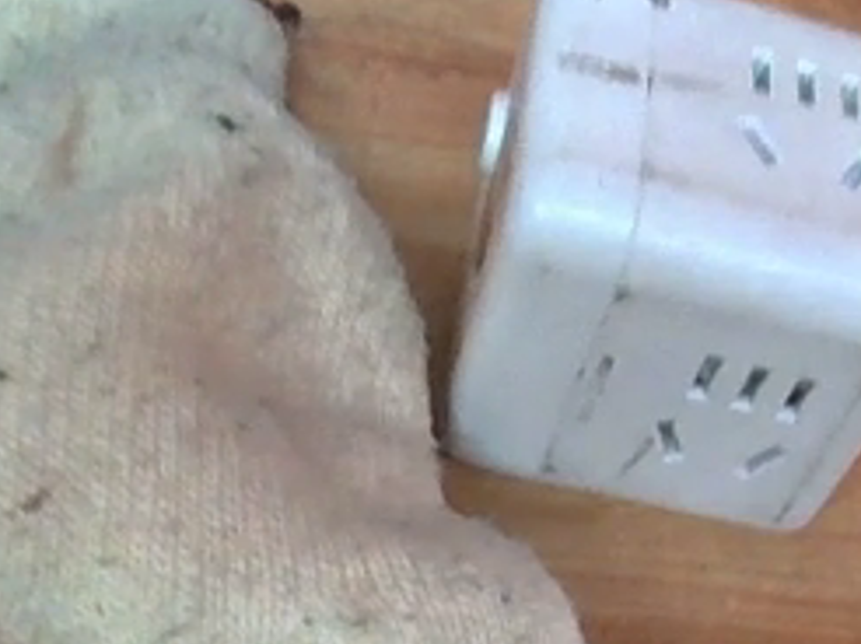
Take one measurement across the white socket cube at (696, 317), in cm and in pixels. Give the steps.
True span ≈ 7.1 cm
Endpoints: (655, 506), (765, 7)
Apparent span = √((765 - 655)² + (506 - 7)²) = 511 px
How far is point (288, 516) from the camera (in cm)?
14.3
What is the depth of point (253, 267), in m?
0.163
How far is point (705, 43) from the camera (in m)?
0.180
